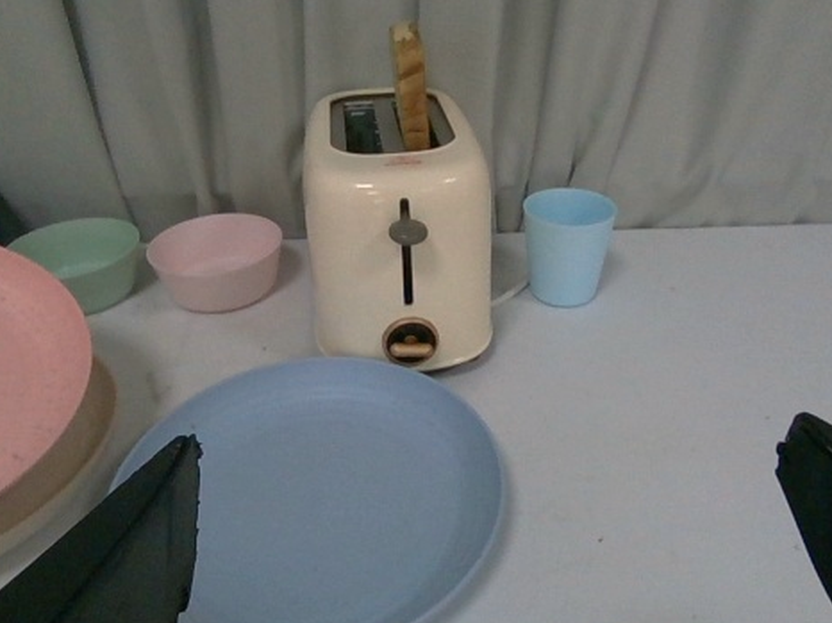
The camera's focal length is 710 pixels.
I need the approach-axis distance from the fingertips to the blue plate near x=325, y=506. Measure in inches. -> Roughly 8.8 in ahead of the tips.
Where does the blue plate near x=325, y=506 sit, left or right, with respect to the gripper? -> Left, as far as I can tell.
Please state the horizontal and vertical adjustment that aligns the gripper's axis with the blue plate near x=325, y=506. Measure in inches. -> Move the gripper 2.2 in left and 10.2 in down.
